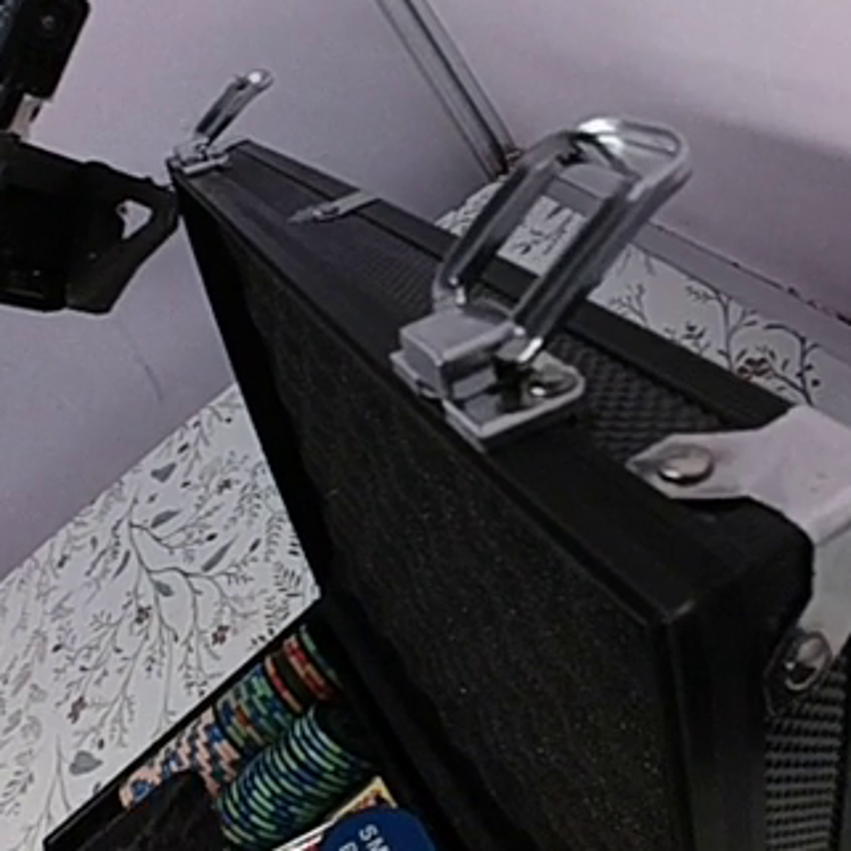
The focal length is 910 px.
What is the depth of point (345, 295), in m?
0.148
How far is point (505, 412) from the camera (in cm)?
9.8
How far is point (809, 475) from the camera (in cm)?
8.3
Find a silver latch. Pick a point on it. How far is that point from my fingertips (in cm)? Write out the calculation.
Where the fingertips would meet: pixel (567, 820), depth: about 9.3 cm
Silver latch: pixel (473, 356), depth: about 10.0 cm
Forward = object depth - fingertip depth = 10.0 - 9.3 = 0.7 cm
Right of the fingertips: about -1.0 cm
Down from the fingertips: about -5.2 cm
Total distance = sqrt(forward^2 + right^2 + down^2) = sqrt(0.7^2 + (-1.0)^2 + (-5.2)^2) = 5.3 cm
